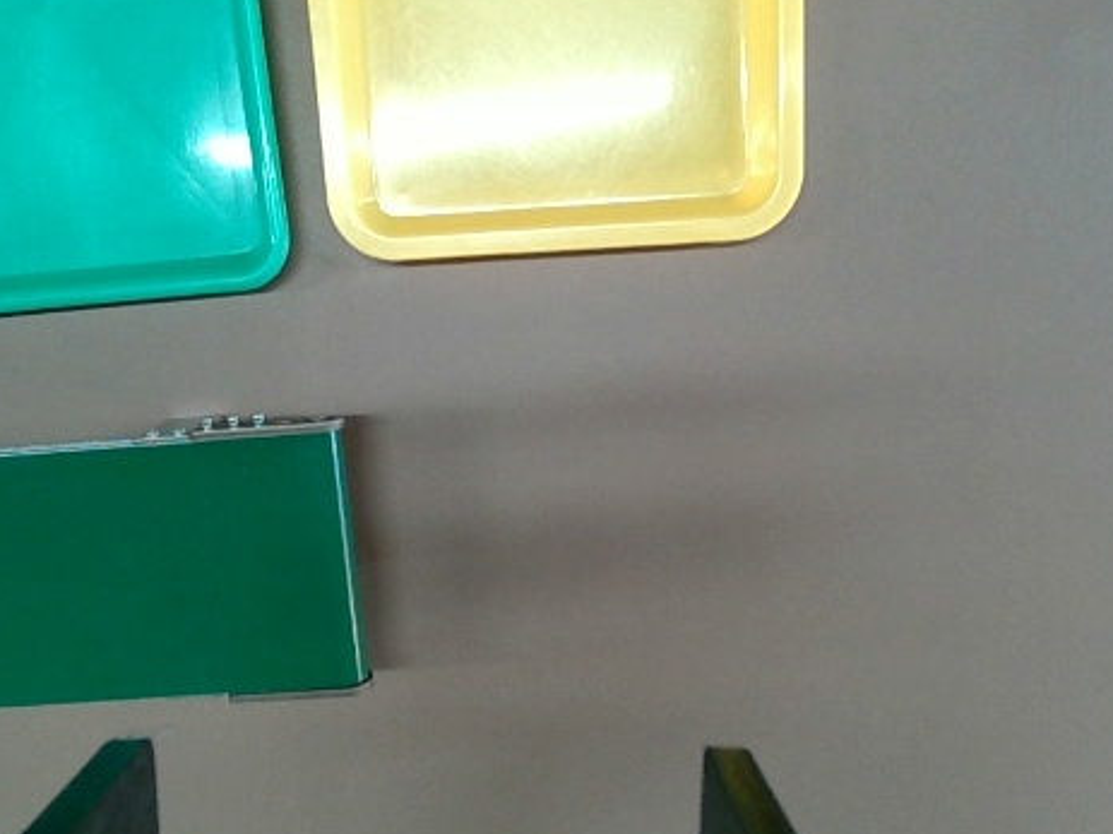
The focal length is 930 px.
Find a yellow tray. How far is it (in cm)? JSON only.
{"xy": [554, 46], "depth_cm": 52.7}
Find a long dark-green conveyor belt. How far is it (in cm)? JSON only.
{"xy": [39, 575], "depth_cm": 52.4}
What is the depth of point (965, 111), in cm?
52.9
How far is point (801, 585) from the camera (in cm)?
58.8
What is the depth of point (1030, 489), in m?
0.57
